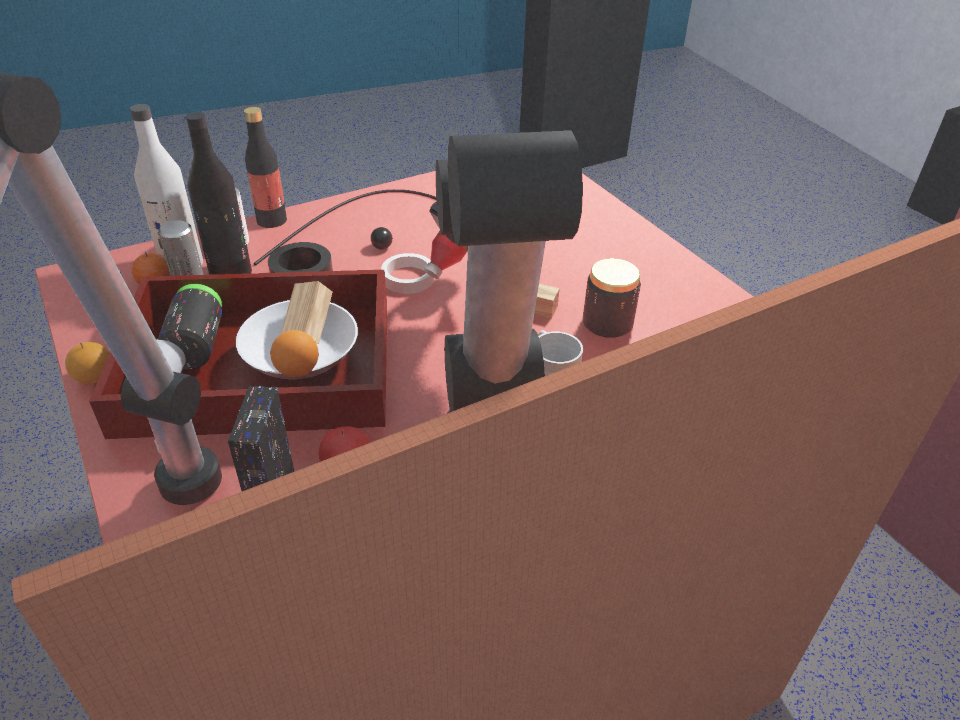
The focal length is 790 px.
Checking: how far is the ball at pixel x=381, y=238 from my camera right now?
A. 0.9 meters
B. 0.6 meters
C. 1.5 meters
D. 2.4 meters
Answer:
C.
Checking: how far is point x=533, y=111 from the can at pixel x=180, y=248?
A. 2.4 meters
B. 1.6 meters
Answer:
A.
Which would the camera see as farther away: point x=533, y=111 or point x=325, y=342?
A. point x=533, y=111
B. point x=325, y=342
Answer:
A.
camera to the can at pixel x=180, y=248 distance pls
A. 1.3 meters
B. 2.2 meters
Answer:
A.
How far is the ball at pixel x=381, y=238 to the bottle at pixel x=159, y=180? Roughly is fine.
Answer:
0.4 meters
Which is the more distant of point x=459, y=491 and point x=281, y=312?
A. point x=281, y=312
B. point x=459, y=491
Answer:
A.
